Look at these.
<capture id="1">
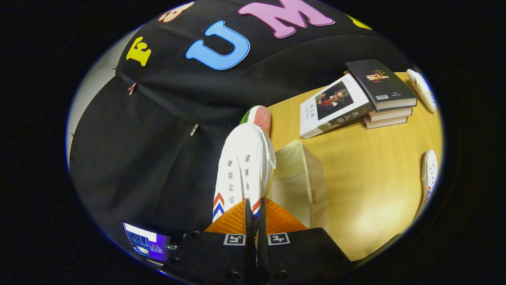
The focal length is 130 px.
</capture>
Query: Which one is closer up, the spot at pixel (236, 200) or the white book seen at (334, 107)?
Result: The spot at pixel (236, 200).
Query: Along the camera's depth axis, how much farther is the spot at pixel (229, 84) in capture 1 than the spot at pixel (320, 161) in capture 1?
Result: 300 mm.
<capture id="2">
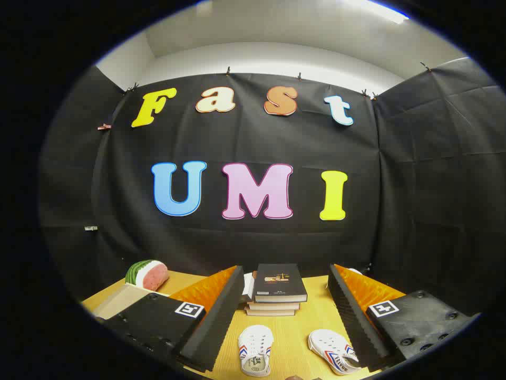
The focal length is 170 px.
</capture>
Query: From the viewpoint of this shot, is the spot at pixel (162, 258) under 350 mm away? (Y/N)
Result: N.
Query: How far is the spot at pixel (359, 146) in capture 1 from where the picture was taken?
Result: 293 mm.
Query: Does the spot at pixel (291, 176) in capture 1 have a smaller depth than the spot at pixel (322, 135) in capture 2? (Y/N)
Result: Y.
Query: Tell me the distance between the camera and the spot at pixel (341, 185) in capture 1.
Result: 285 mm.
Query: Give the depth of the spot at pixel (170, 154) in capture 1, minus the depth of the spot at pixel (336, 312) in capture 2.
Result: 400 mm.
